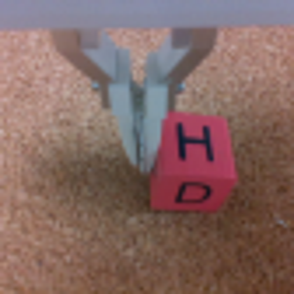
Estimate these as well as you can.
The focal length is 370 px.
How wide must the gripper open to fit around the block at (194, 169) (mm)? 34 millimetres
